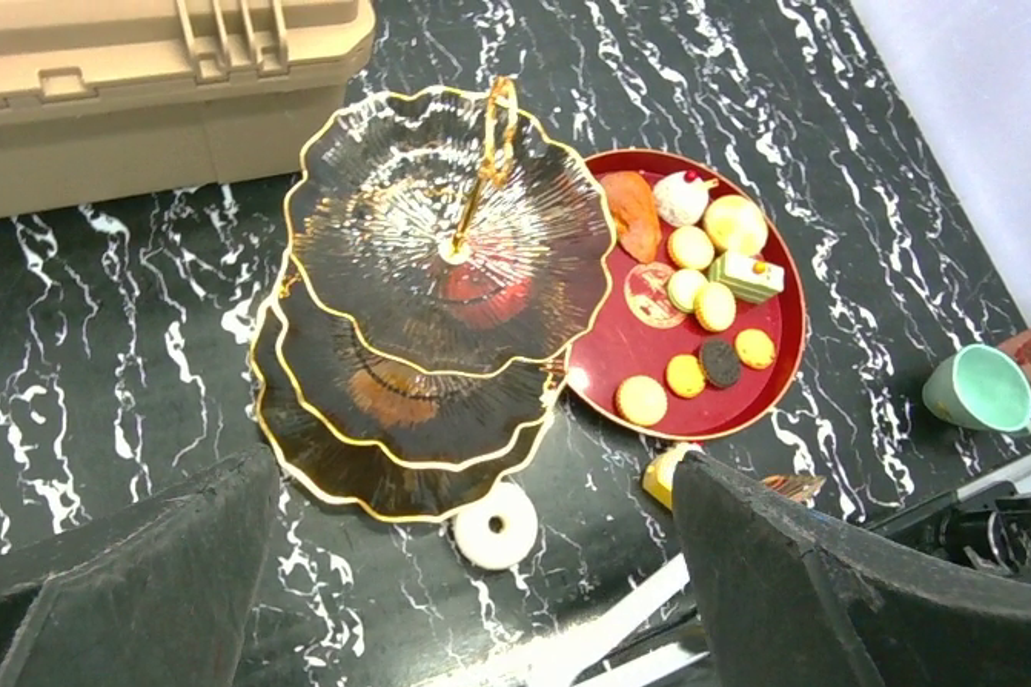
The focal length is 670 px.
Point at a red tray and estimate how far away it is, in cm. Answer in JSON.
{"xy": [623, 349], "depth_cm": 63.4}
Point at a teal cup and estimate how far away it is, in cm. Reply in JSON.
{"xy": [976, 388], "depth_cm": 68.5}
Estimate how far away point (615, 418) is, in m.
0.584
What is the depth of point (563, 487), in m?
0.586
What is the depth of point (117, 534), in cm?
9.2
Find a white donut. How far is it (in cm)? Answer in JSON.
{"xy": [497, 523], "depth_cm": 54.8}
